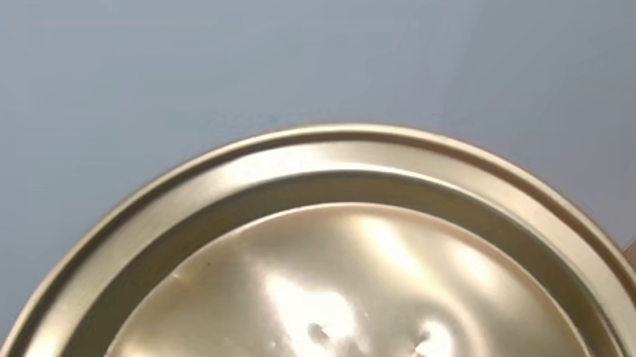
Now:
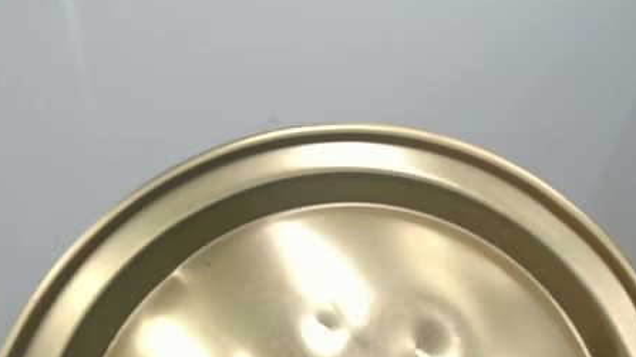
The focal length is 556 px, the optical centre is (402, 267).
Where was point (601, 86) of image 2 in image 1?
out of view
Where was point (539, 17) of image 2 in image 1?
out of view
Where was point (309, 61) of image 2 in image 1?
out of view
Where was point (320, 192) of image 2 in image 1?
moved
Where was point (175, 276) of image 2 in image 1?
moved
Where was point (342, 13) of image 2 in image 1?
out of view
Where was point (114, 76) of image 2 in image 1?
out of view
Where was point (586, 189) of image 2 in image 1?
out of view
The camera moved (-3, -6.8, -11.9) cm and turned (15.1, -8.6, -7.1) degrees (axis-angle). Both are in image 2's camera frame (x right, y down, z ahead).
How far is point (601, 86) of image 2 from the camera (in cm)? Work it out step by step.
Same point in image 1: out of view, so can't triangulate
Depth by eye ≈ 52.8 cm
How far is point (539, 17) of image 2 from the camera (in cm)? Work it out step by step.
Same point in image 1: out of view, so can't triangulate
Depth by eye ≈ 48.9 cm
